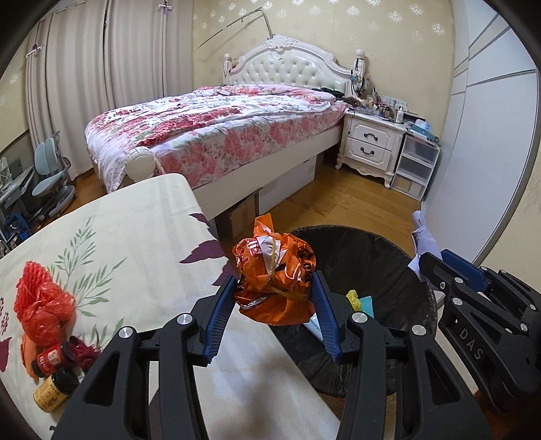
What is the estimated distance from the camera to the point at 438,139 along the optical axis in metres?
1.19

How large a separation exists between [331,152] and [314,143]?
587 mm

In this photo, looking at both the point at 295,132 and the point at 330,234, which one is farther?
the point at 295,132

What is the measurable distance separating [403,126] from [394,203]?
654mm

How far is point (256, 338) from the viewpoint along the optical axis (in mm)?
145

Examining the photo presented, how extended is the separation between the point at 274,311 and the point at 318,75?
2268 mm

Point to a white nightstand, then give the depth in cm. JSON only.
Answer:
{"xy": [371, 142], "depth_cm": 145.0}

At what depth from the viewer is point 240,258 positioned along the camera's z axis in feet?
0.35

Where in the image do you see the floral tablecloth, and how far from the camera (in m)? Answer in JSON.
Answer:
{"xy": [135, 236], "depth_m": 0.215}

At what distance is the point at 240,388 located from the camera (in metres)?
0.11

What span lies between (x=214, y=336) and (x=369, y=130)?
5.795 ft

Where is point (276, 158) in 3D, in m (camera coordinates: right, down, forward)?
(0.023, -0.357, 1.026)

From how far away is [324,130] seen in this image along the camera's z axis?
1.33 meters

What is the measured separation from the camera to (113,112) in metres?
1.24

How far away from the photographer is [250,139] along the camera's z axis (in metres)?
0.81

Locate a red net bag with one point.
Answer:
[40,308]

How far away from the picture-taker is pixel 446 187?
80.8cm

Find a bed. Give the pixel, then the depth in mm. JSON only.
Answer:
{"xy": [219, 129], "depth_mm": 675}

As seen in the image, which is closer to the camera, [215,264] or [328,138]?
[215,264]

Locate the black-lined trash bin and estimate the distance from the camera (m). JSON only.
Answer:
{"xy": [405, 257], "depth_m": 0.287}

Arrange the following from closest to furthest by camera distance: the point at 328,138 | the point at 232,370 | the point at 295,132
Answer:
1. the point at 232,370
2. the point at 295,132
3. the point at 328,138

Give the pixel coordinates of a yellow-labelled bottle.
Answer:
[54, 389]

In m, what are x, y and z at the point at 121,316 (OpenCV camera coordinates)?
(-0.135, 0.080, 0.137)
